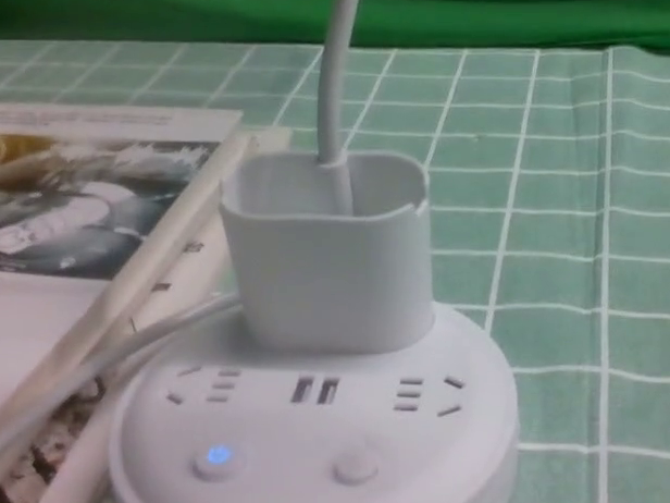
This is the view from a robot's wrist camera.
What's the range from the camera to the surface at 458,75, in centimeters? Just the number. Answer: 61.0
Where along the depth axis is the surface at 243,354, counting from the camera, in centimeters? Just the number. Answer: 35.5
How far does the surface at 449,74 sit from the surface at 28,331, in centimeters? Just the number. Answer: 32.8
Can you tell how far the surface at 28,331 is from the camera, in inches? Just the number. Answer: 14.8
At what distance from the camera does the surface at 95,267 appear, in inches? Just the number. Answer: 16.1
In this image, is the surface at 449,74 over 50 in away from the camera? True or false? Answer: False
